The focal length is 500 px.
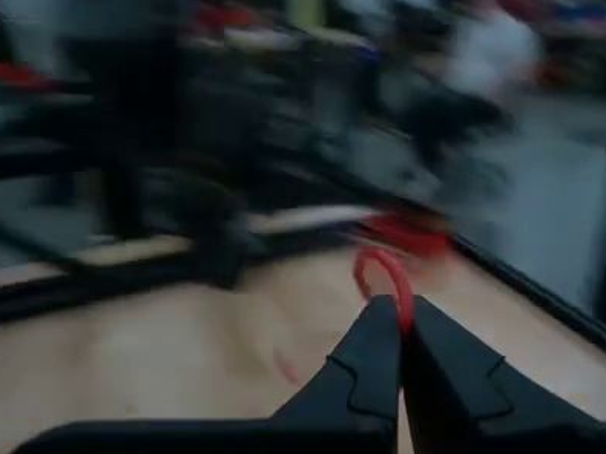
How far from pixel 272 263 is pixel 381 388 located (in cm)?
71.7

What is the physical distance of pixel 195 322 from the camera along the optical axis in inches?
25.41

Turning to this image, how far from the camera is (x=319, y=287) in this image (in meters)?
0.70

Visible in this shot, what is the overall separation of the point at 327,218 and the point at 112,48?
2.028ft

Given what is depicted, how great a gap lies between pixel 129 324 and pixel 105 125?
0.38 m

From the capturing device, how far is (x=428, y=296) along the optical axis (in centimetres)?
65.8

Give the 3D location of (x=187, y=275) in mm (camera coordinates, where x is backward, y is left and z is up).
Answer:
(-745, 165, -71)

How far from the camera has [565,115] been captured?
15.871ft

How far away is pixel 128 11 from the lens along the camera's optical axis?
11.92 inches

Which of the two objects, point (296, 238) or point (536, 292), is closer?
point (536, 292)

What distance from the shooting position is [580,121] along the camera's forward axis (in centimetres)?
458.3

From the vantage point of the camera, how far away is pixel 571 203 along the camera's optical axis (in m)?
2.90

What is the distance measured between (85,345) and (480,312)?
19.11 inches

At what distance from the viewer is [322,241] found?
80.8 centimetres

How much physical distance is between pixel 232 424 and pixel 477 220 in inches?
115.96

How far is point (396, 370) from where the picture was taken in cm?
6.9

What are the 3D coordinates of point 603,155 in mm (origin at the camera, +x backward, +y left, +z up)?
(-3656, -2339, 556)

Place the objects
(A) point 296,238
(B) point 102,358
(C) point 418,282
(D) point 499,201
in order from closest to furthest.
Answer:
1. (B) point 102,358
2. (C) point 418,282
3. (A) point 296,238
4. (D) point 499,201

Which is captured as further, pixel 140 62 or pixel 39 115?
pixel 39 115

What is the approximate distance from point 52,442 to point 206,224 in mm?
699

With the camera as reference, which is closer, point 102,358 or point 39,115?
point 102,358

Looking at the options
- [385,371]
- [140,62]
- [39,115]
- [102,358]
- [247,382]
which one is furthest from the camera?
[39,115]

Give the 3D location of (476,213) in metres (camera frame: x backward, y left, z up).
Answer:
(-2.866, -1.028, 0.077)
